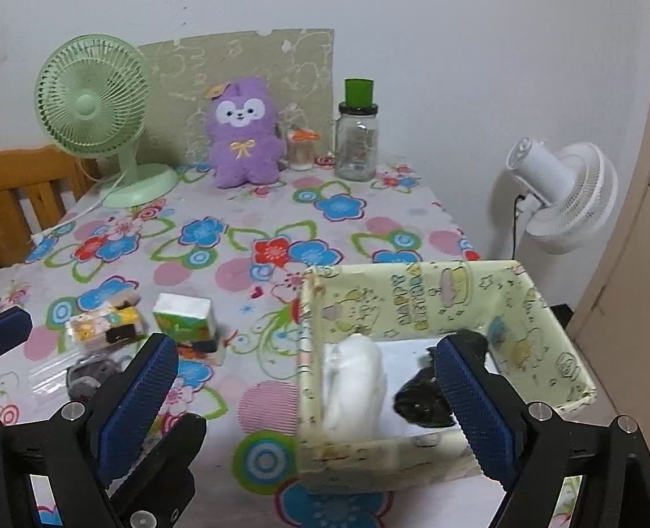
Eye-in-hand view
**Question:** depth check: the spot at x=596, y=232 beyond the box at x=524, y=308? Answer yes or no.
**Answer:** Yes

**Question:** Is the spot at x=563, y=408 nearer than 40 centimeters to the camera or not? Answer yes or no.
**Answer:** Yes

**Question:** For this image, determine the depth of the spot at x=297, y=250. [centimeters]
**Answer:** Maybe 46.8 centimeters.

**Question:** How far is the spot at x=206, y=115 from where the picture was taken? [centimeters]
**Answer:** 61.7 centimeters or so.

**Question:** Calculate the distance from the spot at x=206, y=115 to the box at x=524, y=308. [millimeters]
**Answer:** Roughly 632 millimeters.

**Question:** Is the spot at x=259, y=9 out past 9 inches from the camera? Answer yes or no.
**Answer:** Yes

